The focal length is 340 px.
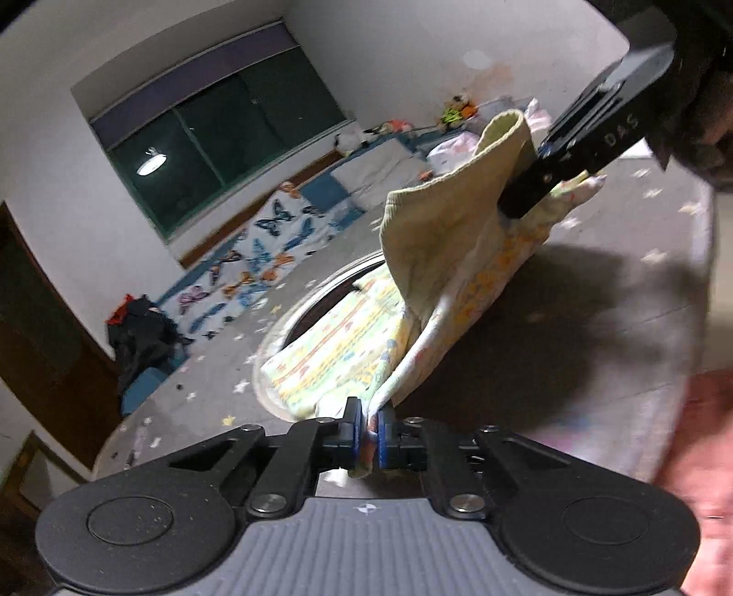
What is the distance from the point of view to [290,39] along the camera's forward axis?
8.232ft

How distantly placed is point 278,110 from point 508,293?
3279 millimetres

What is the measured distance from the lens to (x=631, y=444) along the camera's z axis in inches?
5.36

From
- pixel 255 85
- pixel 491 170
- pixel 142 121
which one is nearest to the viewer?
pixel 491 170

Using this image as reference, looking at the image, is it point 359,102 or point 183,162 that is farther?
point 359,102

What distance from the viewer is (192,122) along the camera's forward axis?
2.336 metres

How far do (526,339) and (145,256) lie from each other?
2291 millimetres

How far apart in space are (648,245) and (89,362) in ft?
8.768

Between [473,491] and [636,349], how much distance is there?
0.192 m

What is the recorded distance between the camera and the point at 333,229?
2.114 m

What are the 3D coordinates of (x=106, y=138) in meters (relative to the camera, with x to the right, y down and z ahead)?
(-2.243, -1.578, 1.939)

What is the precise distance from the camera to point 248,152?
267.8cm

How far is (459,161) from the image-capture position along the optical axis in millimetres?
697

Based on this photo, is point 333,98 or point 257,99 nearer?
point 257,99

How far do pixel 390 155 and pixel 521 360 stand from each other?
2.393 metres

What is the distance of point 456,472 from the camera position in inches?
2.92

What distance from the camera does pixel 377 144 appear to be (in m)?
2.307

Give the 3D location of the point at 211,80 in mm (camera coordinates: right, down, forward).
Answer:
(-1436, -2214, 2287)

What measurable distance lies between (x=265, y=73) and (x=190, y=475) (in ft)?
11.774

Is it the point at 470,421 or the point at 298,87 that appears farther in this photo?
the point at 298,87

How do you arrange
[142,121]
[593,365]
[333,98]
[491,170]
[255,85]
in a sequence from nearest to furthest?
[491,170], [593,365], [142,121], [255,85], [333,98]

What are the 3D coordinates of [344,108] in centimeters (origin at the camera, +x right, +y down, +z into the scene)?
(-24.4, -216.5, 296.7)

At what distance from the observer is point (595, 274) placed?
9.70 inches
